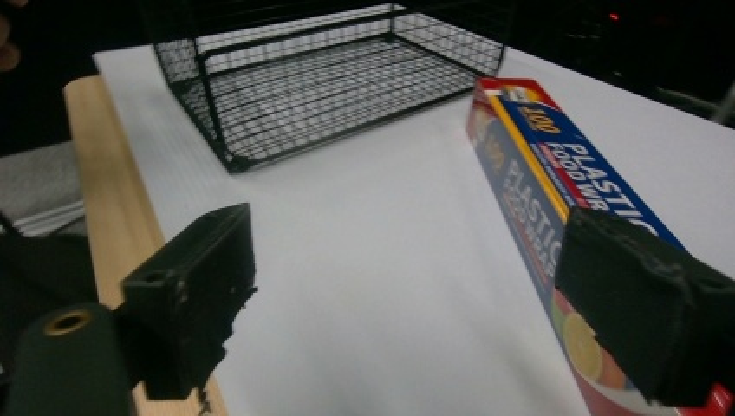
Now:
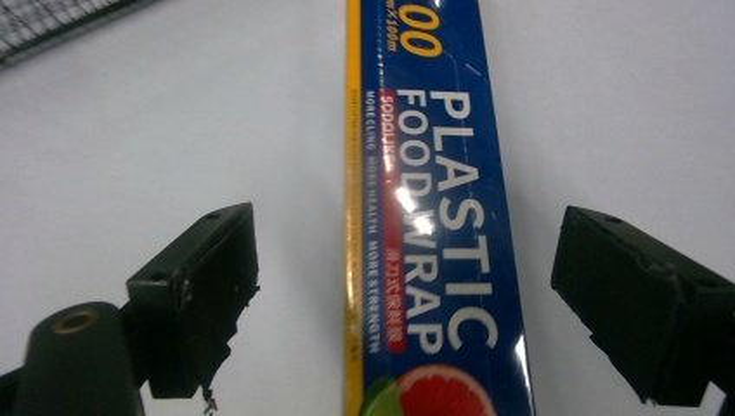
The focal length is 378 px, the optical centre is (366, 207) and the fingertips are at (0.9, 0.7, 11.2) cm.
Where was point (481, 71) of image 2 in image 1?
[583, 138]
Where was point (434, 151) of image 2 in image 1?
[578, 165]
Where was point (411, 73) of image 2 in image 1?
[550, 139]
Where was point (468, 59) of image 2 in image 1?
[574, 133]
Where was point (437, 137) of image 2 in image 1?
[577, 160]
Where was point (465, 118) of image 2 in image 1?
[586, 154]
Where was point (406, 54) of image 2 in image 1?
[542, 131]
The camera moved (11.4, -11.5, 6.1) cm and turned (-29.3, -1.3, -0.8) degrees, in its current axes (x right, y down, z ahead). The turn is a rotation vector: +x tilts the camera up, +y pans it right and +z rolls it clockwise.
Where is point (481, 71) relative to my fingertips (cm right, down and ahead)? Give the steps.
Match in image 1: (583, 138)
Lens distortion: small
With the camera's turn undone = (583, 138) rotated by (29.3, 1.3, 0.8) degrees = (660, -105)
Parallax in x = 660 - 481 = 179 px
Pixels from centre = 660 - 366 = 294 px
Depth = (focal length * move right - pixels from centre * move ahead) / parallax = (378 * 11.4 - 294 * 6.1) / 179 = (4309.2 - 1793.4) / 179 = 2515.8 / 179 = 14.1 cm
Right of the camera = (x - centre x) * depth / focal length = (481 - 366) * 14.1 / 378 = 4.3 cm
Down from the camera = (y - centre y) * depth / focal length = (71 - 207) * 14.1 / 378 = -5.1 cm
Offset = (right, down, depth) - fingertips = (4.3, -5.1, 14.1) - (0.9, 0.7, 11.2) = (3.4, -5.8, 2.9) cm
Between the fingers? no
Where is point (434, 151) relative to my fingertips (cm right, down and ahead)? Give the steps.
Match in image 1: (578, 165)
Lens distortion: small
With the camera's turn undone = (578, 165) rotated by (29.3, 1.3, 0.8) degrees = (641, -62)
Parallax in y = -62 - 151 = -213 px
Pixels from centre = -62 - 207 = -269 px
Depth = (focal length * move down - pixels from centre * move ahead) / parallax = (378 * (-11.5) - (-269) * 6.1) / (-213) = (-4347 - (-1640.9)) / (-213) = -2706.1 / (-213) = 12.7 cm
Right of the camera = (x - centre x) * depth / focal length = (434 - 366) * 12.7 / 378 = 2.3 cm
Down from the camera = (y - centre y) * depth / focal length = (151 - 207) * 12.7 / 378 = -1.9 cm
Offset = (right, down, depth) - fingertips = (2.3, -1.9, 12.7) - (0.9, 0.7, 11.2) = (1.4, -2.6, 1.5) cm
Between the fingers? no
